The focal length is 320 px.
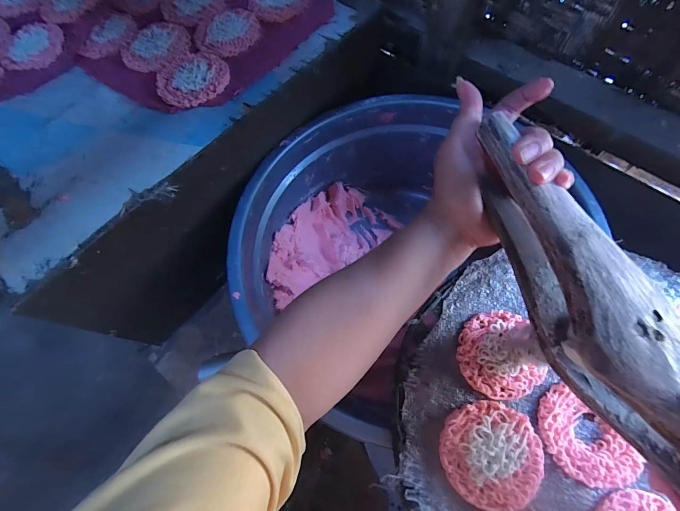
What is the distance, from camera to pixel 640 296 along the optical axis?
189mm

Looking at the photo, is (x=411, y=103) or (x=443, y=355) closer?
(x=443, y=355)

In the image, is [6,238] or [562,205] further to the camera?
[6,238]

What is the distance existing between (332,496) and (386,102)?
0.528 meters

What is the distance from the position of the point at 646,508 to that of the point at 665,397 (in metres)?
0.157

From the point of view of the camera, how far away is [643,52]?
434mm

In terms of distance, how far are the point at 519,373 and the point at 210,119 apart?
399mm

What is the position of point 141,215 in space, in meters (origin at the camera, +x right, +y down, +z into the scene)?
(-0.199, -0.040, 0.325)

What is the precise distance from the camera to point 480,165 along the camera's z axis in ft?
0.799

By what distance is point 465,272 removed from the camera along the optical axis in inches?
12.90

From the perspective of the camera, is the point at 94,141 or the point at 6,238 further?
the point at 94,141

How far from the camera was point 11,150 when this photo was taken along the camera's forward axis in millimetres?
348

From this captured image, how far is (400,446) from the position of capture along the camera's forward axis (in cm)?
28.0

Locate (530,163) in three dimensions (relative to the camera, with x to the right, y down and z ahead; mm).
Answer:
(124, -60, 212)

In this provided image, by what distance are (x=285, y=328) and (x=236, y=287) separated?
0.147m

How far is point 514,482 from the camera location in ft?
0.858

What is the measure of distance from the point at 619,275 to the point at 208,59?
1.435 ft

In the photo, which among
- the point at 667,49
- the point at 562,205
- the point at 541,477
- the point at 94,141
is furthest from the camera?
the point at 667,49

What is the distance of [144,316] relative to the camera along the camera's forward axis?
1.412 feet

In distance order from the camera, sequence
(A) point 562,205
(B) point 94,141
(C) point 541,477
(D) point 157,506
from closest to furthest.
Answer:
1. (D) point 157,506
2. (A) point 562,205
3. (C) point 541,477
4. (B) point 94,141

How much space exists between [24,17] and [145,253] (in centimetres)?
35.6

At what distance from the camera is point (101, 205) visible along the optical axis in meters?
0.322

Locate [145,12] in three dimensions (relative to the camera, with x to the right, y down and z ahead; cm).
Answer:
(-25.0, -31.2, 41.7)
